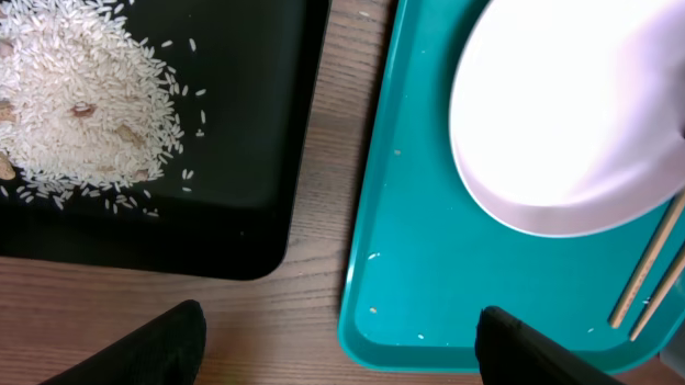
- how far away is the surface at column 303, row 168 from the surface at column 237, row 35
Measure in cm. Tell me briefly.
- About 8.6 cm, straight-line.
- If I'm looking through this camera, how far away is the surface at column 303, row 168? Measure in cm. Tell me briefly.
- Around 23.2 cm.
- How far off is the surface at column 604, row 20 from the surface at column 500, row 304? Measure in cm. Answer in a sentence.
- They're about 21.5 cm apart.
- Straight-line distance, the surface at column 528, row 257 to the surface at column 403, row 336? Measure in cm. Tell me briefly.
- approx 12.0 cm
